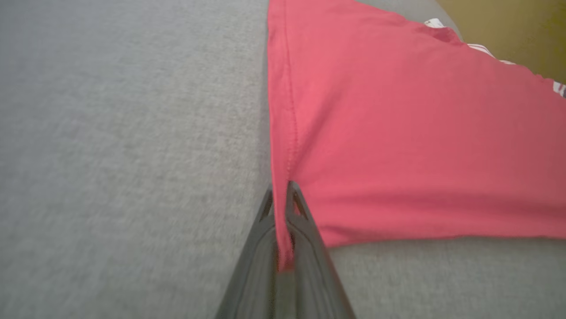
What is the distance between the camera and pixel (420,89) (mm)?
Around 171 millimetres.
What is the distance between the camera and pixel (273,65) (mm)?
Around 152 millimetres.
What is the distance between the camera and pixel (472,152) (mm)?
Around 146 millimetres.
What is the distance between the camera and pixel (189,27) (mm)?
Around 157 millimetres.
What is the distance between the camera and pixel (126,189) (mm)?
Around 92 millimetres.
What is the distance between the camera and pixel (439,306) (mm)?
Around 100 millimetres.
